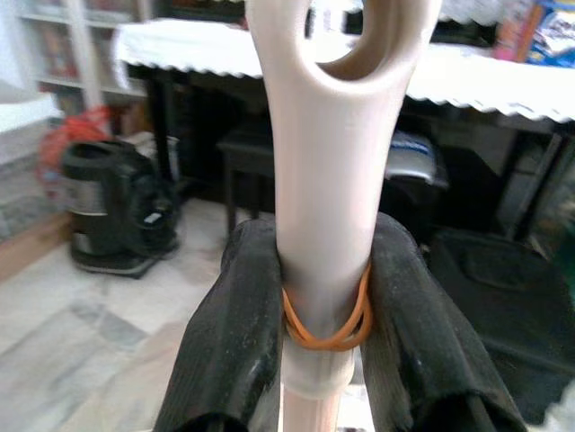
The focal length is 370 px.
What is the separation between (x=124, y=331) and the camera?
102.1 cm

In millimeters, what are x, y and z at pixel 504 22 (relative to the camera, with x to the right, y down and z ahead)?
(566, -506, 975)

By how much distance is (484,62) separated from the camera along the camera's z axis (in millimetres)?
930

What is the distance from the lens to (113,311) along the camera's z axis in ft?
3.53

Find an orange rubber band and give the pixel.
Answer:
(327, 343)

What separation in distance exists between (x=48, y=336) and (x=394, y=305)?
1191 mm

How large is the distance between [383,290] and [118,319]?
115.1cm

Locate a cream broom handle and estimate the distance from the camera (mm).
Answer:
(322, 136), 61 mm

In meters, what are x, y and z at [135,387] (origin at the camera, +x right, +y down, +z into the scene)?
(-0.384, 0.426, 0.893)

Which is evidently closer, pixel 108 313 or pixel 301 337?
pixel 301 337

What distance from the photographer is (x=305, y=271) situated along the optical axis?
0.07m

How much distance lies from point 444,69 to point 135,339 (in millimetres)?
1086

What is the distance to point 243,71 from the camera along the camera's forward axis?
1.05 metres

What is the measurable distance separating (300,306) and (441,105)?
1.02 meters

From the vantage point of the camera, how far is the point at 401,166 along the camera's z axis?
98.0cm

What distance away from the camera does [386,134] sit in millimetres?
64

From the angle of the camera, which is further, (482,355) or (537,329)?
(537,329)

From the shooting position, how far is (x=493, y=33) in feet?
3.61

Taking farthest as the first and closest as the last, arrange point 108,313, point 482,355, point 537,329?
point 108,313 > point 537,329 > point 482,355
